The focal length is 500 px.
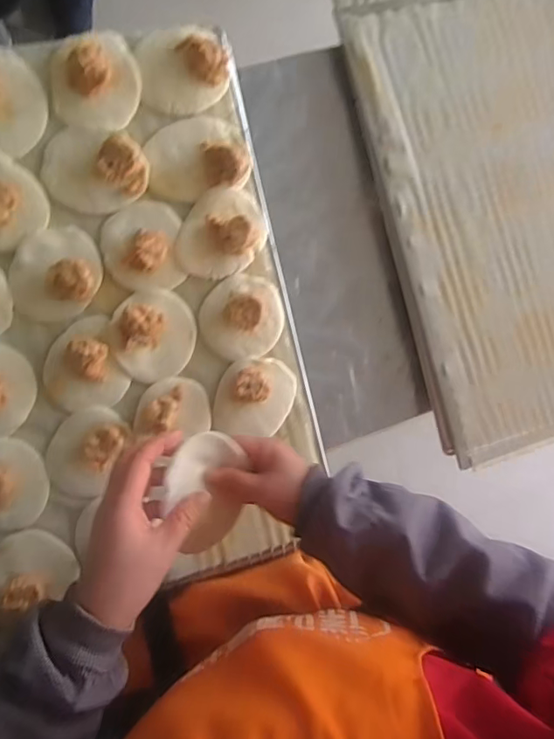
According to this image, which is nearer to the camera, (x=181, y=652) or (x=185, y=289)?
(x=181, y=652)

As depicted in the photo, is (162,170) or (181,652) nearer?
(181,652)

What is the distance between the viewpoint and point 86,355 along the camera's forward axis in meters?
0.512

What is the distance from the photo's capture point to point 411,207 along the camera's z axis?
2.076 ft

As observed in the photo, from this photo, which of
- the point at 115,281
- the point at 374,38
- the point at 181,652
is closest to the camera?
the point at 181,652

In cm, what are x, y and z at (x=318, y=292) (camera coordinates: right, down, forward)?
(5.4, -10.0, 64.9)

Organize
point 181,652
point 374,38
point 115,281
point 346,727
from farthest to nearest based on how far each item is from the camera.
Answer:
point 374,38 > point 115,281 > point 181,652 > point 346,727

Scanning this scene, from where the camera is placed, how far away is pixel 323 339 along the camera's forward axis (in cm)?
64.7

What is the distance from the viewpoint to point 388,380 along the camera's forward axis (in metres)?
0.673

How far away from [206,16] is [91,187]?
1.342 metres

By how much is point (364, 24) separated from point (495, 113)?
7.94 inches

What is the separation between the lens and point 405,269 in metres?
0.648

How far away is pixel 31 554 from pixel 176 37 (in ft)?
1.896

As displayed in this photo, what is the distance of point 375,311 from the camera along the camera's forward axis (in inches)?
26.68

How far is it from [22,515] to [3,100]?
0.429m

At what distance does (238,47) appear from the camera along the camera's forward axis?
163.6cm

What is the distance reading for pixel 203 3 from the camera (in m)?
1.526

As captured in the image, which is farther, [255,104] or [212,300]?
[255,104]

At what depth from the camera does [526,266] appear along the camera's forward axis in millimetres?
664

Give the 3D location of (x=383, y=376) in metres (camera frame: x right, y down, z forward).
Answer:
(0.142, 0.009, 0.670)

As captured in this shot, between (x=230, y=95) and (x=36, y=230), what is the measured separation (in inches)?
10.09

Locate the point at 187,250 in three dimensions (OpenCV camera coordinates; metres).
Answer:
(-0.098, -0.131, 0.553)

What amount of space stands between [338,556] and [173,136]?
45.9cm
